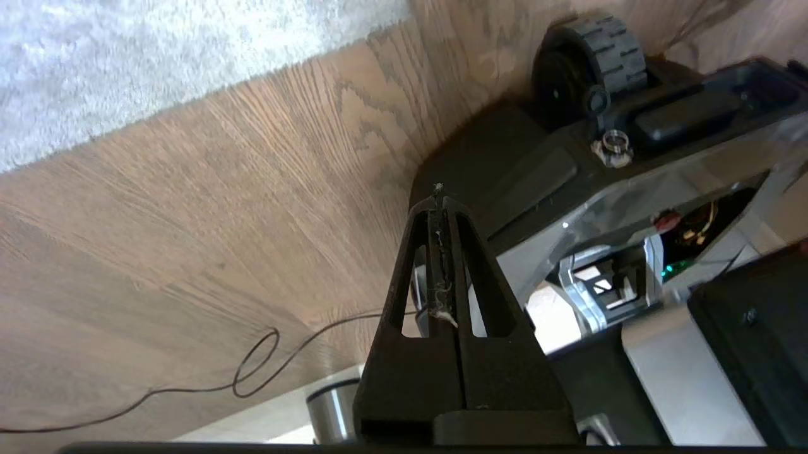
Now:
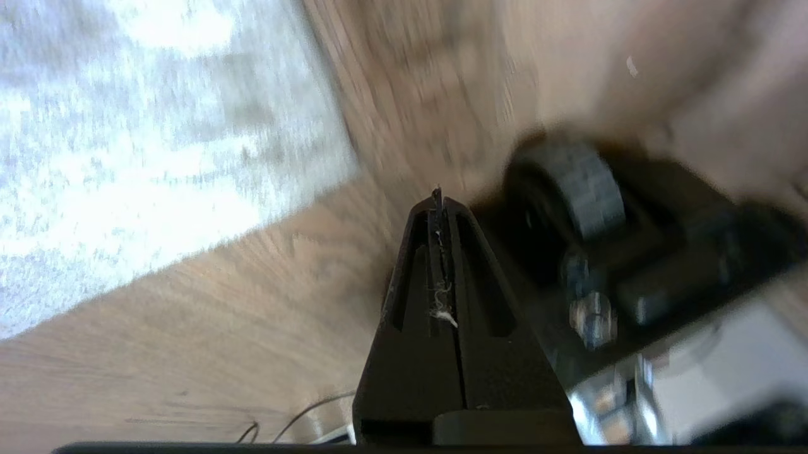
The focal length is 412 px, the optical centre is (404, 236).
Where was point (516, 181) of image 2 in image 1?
[547, 56]
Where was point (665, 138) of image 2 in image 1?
[691, 56]
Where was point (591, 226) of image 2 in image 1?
[615, 84]
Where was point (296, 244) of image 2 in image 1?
[344, 97]
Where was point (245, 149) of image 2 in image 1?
out of view
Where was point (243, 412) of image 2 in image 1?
[268, 310]
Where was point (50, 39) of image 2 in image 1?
out of view
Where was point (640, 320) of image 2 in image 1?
[655, 145]
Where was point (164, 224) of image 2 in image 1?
[242, 31]
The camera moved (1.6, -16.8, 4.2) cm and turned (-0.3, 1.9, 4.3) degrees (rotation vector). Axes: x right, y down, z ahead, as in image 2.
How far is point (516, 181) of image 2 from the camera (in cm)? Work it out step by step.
In image 1: (547, 56)
Lens distortion: small
Without the rotation = (547, 56) rotated by (0.3, -1.9, -4.3) degrees = (518, 46)
Disparity in y = 46 - 181 = -135 px
Pixels from centre = 46 - 236 = -190 px
Depth = (focal length · move down - pixels from centre · move ahead) / disparity = (412 · (-16.8) - (-190) · 4.2) / (-135) = (-6921.6 - (-798)) / (-135) = -6123.6 / (-135) = 45.4 cm
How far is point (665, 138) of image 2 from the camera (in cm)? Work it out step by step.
In image 1: (691, 56)
Lens distortion: small
Without the rotation = (691, 56) rotated by (0.3, -1.9, -4.3) degrees = (658, 37)
Disparity in y = 37 - 138 = -101 px
Pixels from centre = 37 - 236 = -199 px
Depth = (focal length · move down - pixels from centre · move ahead) / disparity = (412 · (-16.8) - (-199) · 4.2) / (-101) = (-6921.6 - (-835.8)) / (-101) = -6085.8 / (-101) = 60.3 cm
